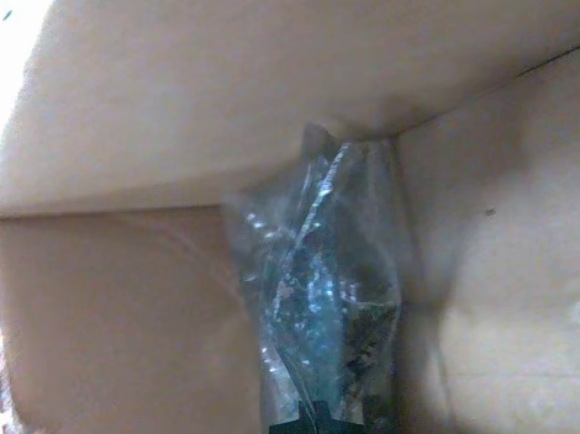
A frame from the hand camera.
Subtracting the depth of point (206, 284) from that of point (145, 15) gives -7.4 in.
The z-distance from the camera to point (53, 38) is 4.2 in.
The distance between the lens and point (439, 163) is 8.7 in.
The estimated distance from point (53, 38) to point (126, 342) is 7.3 in.
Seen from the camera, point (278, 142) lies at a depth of 8.3 in.
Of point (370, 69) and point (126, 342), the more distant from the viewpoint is point (126, 342).
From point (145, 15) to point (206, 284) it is 8.1 in.
